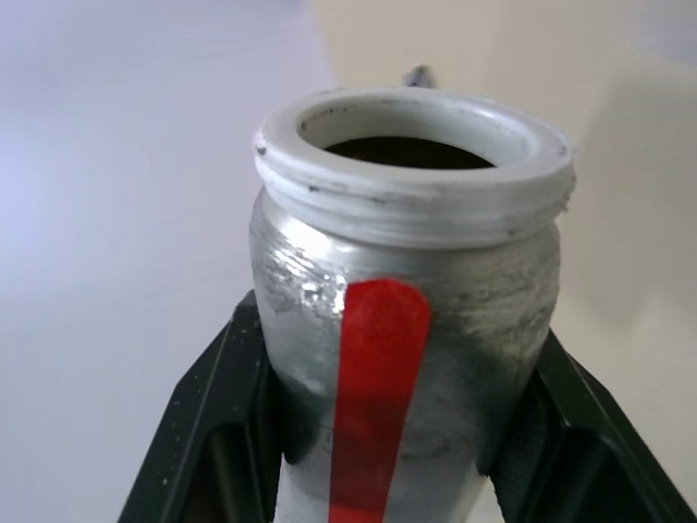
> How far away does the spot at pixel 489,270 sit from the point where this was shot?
5 cm
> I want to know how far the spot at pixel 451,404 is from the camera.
6 cm
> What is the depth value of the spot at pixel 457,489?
7 cm
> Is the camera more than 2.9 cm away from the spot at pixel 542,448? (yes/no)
yes
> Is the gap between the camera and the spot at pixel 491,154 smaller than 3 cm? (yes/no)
no
